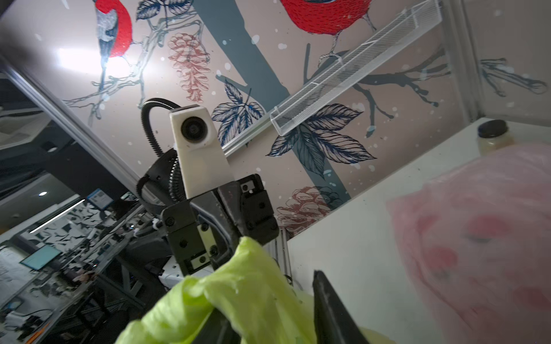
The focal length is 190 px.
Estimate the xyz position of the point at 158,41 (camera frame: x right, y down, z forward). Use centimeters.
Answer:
(-32.0, -32.4, 52.2)

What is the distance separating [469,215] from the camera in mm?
400

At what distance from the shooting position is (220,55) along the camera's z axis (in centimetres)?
54.3

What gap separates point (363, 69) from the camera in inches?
18.81

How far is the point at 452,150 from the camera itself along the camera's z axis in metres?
0.550

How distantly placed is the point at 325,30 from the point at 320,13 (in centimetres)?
3.9

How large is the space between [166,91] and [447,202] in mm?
779

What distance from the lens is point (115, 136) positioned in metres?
0.601

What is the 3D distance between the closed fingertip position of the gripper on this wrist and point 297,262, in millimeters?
543

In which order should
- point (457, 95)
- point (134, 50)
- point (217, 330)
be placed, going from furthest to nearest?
point (457, 95), point (134, 50), point (217, 330)

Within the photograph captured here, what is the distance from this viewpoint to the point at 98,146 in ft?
1.952

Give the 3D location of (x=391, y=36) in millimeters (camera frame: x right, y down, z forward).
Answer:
(292, -316, 490)

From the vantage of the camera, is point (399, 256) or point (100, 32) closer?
point (399, 256)

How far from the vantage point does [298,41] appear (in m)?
0.542

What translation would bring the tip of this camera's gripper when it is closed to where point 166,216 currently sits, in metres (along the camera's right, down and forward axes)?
(-0.097, -0.013, 0.074)

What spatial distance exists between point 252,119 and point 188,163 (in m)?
0.455

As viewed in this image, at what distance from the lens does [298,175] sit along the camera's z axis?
685 mm

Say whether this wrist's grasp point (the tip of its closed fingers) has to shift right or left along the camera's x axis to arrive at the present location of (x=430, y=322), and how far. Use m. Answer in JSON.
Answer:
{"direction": "right", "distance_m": 0.258}

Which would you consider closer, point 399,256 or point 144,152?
point 399,256

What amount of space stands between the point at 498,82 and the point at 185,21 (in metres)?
0.865

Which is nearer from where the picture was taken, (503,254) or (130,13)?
(503,254)

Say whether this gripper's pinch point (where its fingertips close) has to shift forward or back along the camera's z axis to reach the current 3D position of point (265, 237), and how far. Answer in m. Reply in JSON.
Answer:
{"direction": "forward", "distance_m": 0.097}

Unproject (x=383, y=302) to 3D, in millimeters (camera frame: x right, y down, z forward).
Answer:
(212, 245, 384)

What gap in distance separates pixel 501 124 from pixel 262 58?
565mm

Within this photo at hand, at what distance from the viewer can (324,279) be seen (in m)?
0.086

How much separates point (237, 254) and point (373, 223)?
0.536 meters

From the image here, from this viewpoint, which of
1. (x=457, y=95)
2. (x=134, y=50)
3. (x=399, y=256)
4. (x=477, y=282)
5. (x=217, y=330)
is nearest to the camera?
(x=217, y=330)
